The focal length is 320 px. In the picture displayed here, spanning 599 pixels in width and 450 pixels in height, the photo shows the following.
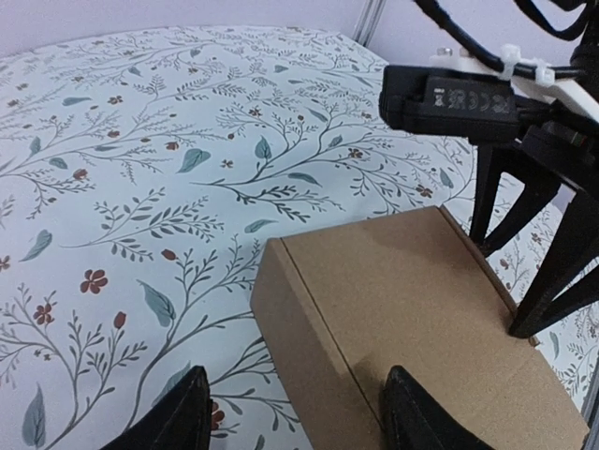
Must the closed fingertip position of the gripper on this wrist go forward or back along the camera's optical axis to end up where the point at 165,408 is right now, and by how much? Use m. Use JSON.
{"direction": "back", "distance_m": 0.026}

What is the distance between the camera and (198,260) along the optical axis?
0.596 ft

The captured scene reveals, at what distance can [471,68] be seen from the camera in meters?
0.087

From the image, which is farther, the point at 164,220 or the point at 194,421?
the point at 164,220

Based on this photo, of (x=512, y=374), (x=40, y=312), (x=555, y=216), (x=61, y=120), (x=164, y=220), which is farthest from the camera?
(x=555, y=216)

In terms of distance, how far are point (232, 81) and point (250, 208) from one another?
7.77 inches

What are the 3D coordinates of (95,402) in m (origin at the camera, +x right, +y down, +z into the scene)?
(-0.095, 0.086, 0.113)

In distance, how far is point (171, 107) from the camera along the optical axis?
0.906ft

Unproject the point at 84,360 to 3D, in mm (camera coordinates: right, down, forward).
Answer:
(-106, 70, 124)

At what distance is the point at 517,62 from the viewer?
0.262ft

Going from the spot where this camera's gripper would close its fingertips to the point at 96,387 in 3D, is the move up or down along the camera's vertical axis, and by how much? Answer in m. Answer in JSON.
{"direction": "down", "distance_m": 0.028}

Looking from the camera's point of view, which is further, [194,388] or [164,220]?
[164,220]

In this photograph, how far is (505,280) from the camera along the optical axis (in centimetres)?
23.8

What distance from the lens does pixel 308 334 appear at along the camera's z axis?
112mm

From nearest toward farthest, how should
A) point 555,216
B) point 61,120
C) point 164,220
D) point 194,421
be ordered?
point 194,421, point 164,220, point 61,120, point 555,216

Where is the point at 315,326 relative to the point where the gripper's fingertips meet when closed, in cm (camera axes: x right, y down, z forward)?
(0.6, -1.5, 1.6)

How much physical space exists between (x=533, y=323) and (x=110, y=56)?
0.483 metres

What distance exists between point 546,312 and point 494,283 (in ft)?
0.107

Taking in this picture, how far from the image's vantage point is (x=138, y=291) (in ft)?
0.518

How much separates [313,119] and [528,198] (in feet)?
0.726

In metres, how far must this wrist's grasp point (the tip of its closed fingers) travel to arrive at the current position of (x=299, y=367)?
0.031

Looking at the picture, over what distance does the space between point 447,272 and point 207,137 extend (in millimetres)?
212

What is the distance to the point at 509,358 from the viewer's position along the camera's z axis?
11.4cm

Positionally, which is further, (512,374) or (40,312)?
(40,312)

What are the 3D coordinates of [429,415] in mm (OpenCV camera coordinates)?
(32, 48, 63)

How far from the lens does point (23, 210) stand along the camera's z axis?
16.4 cm

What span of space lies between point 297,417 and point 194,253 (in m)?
0.109
